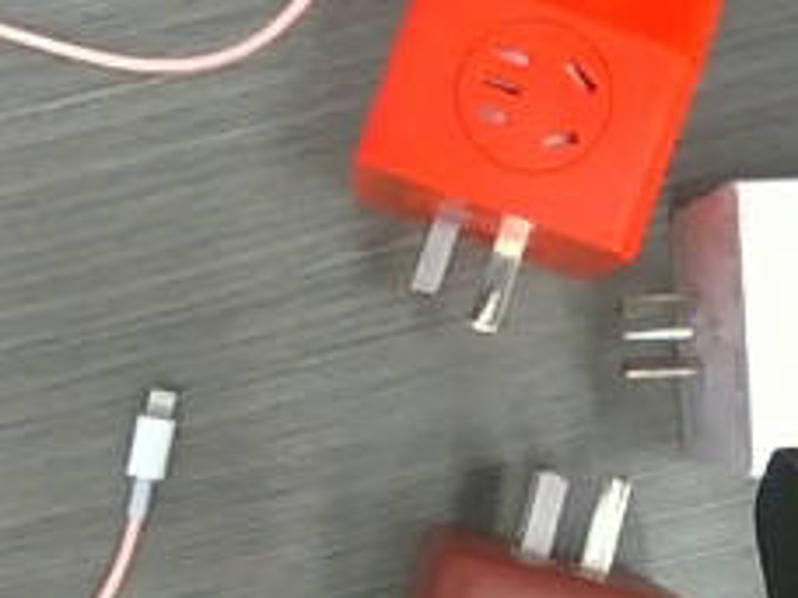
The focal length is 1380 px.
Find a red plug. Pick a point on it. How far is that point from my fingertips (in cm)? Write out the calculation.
Where the fingertips would meet: pixel (361, 484), depth ≈ 14.9 cm
Red plug: pixel (540, 82), depth ≈ 27.2 cm
Forward = object depth − fingertip depth = 27.2 − 14.9 = 12.3 cm
Right of the fingertips ≈ 3.3 cm
Down from the fingertips ≈ -6.4 cm
Total distance = √(forward² + right² + down²) = √(12.3² + 3.3² + (-6.4)²) = 14.3 cm
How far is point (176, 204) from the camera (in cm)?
32.7
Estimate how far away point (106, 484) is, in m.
0.323
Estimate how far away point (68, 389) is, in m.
0.324
